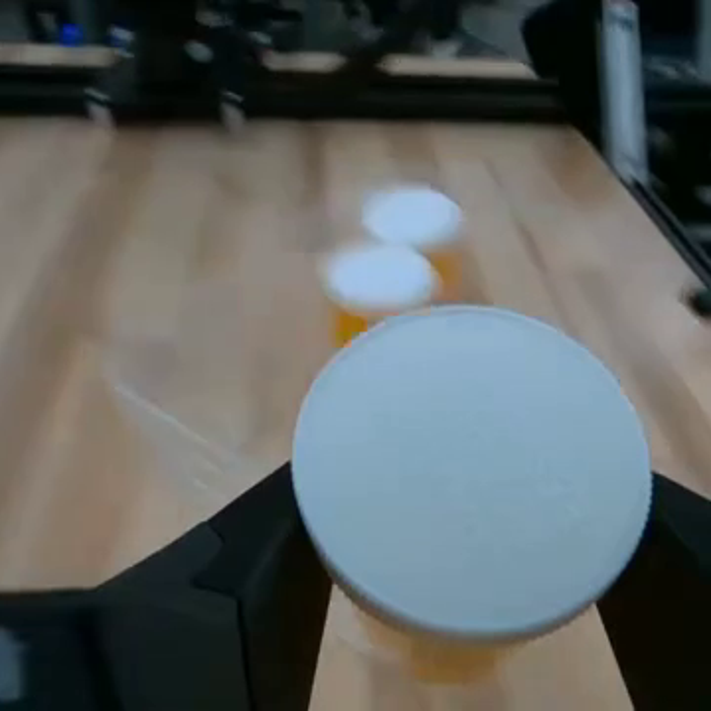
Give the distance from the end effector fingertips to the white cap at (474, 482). 3.1 centimetres
